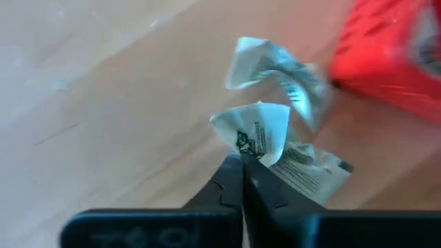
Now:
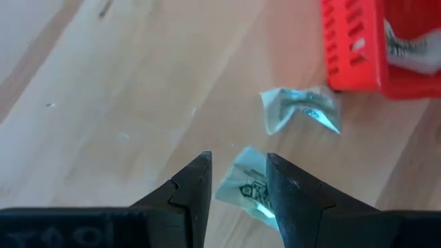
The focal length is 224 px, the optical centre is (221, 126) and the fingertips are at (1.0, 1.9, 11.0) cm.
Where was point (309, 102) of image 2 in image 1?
[295, 77]
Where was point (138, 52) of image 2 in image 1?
out of view
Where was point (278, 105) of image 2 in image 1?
[256, 61]
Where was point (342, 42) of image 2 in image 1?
[367, 12]
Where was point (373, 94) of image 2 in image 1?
[376, 106]
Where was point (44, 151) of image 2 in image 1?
out of view
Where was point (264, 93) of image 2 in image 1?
[244, 38]
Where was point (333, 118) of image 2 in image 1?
[316, 109]
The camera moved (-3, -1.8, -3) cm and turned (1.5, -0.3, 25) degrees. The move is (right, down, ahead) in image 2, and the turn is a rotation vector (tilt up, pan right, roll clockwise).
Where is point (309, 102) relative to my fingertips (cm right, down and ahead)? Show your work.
Match in image 1: (295, 77)
Lens distortion: small
Corrected for the turn = (295, 77) rotated by (-1.5, 0.3, -25) degrees = (269, 56)
Disparity in y = 56 − 102 = -46 px
Pixels from centre = 56 − 126 = -70 px
Depth = (focal length × move down − pixels from centre × move ahead) / disparity = (224 × (-1.8) − (-70) × (-3)) / (-46) = (-403.2 − 210) / (-46) = -613.2 / (-46) = 13.3 cm
Right of the camera = (x − centre x) × depth / focal length = (309 − 221) × 13.3 / 224 = 5.2 cm
Down from the camera = (y − centre y) × depth / focal length = (102 − 126) × 13.3 / 224 = -1.4 cm
From the fingertips = (right, down, depth) − fingertips = (5.2, -1.4, 13.3) − (1.0, 1.9, 11.0) = (4.2, -3.3, 2.3) cm
Between the fingers? no
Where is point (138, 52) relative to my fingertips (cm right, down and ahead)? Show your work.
Match in image 1: out of view, so can't triangulate
Depth by eye ≈ 12.8 cm
Right of the camera = (x − centre x) × depth / focal length = (138 − 221) × 12.8 / 224 = -4.7 cm
Down from the camera = (y − centre y) × depth / focal length = (52 − 126) × 12.8 / 224 = -4.2 cm
From the fingertips = (right, down, depth) − fingertips = (-4.7, -4.2, 12.8) − (1.0, 1.9, 11.0) = (-5.7, -6.1, 1.8) cm
Between the fingers? no
